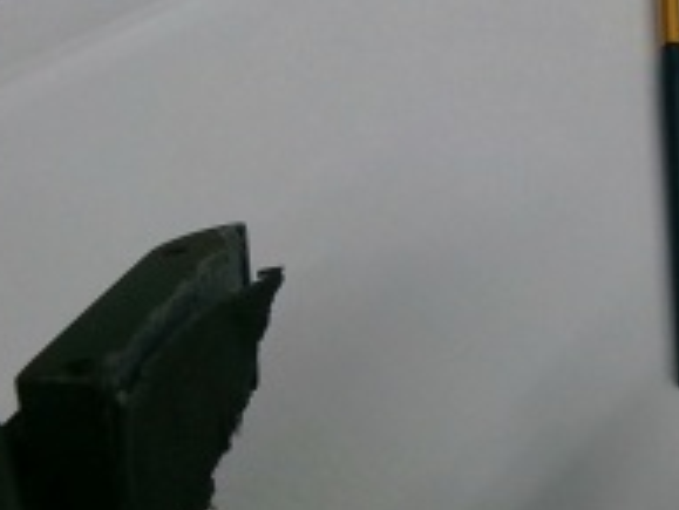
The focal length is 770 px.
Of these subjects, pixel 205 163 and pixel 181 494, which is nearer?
pixel 181 494

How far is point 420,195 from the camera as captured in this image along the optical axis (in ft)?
0.645

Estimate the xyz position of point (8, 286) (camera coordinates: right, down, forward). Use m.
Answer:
(-0.074, 0.007, 0.188)

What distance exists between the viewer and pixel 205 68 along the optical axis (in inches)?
8.93

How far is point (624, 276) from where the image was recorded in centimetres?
17.9

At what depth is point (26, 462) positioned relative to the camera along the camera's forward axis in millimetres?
70

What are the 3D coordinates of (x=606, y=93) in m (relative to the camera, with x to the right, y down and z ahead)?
(0.079, -0.048, 0.214)

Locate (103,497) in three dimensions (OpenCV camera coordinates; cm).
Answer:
(-2.0, 2.1, 7.0)

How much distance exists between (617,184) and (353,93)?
3.09 inches

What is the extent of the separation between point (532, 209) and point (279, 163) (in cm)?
6.7

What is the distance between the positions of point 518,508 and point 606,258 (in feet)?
0.217

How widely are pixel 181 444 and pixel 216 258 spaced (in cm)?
2.1

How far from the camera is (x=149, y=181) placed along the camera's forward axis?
20.4 cm

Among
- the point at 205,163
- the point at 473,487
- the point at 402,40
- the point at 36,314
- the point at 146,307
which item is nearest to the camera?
the point at 146,307

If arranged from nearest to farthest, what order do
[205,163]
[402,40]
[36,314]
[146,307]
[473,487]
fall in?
[146,307] → [473,487] → [36,314] → [205,163] → [402,40]

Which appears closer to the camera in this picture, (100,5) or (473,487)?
(473,487)

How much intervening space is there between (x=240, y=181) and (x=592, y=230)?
0.298ft

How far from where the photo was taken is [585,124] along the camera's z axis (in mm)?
207

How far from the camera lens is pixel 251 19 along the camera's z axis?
0.781ft

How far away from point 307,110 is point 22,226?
0.076 m

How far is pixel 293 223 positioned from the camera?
0.193 m

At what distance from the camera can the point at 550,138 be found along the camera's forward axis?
8.08 inches

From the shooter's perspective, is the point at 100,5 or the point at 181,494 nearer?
the point at 181,494
